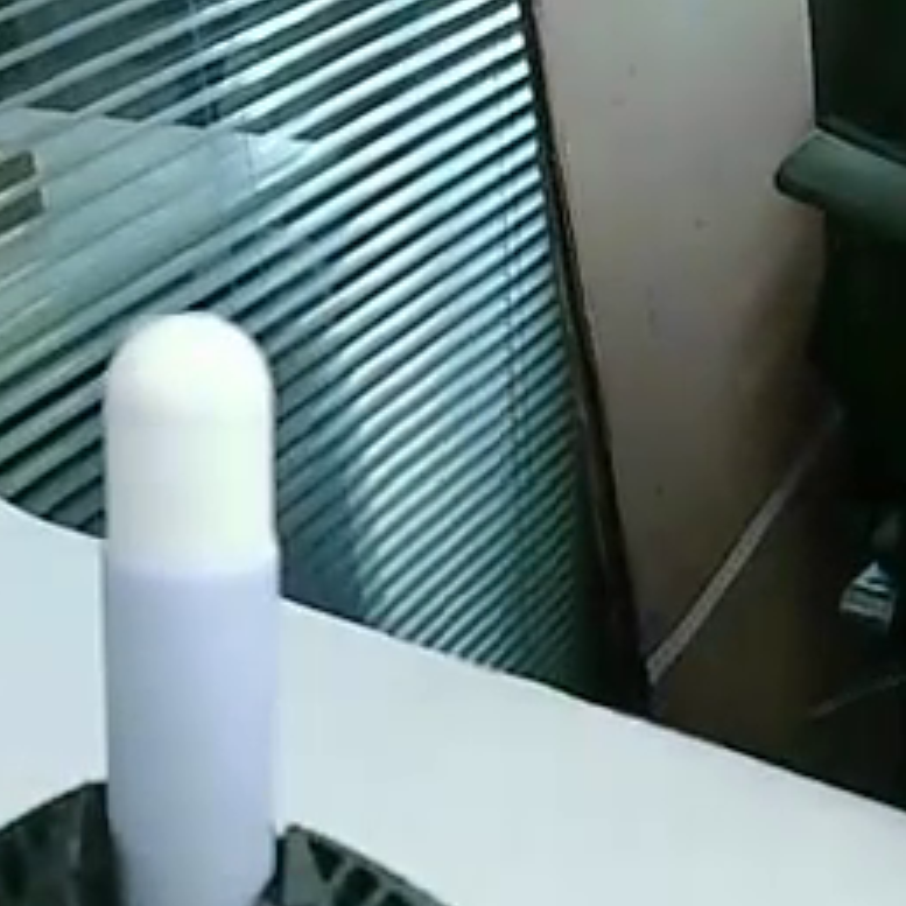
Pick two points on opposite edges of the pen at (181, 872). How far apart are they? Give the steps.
True size ~ 1.3 cm
Edges: (122, 872), (272, 873)
Size in the image = sqrt((272 - 122)**2 + (873 - 872)**2) = 150 px
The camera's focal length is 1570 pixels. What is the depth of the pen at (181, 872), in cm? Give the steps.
Depth = focal length * true size / size in the image = 1570 * 1.3 / 150 = 13.6 cm
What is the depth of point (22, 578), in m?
0.70
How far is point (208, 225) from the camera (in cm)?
103.2
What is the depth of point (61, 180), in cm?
92.6
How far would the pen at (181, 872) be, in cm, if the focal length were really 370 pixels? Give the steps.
Depth = focal length * true size / size in the image = 370 * 1.3 / 150 = 3.2 cm
